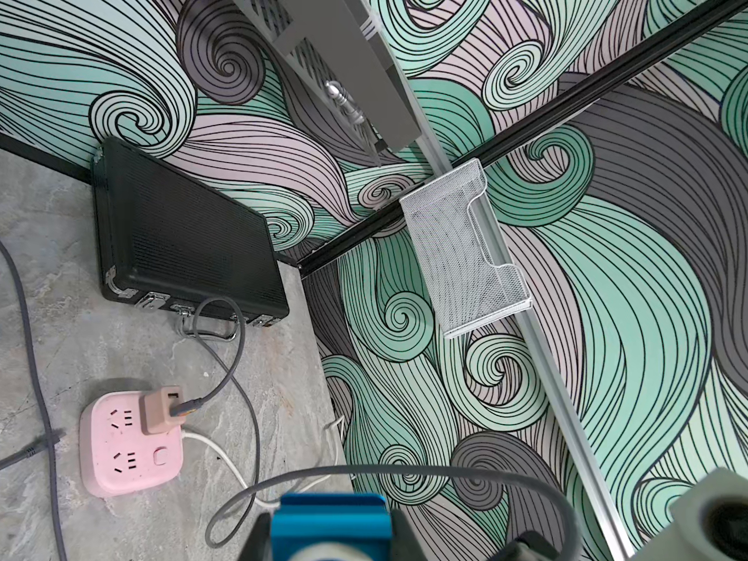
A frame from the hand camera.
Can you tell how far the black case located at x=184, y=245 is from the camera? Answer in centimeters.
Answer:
49.4 centimeters
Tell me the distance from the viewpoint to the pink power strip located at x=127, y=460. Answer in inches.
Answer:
14.5 inches
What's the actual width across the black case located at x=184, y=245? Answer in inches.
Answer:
11.1 inches
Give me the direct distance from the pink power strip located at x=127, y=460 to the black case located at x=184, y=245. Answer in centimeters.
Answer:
26.6 centimeters
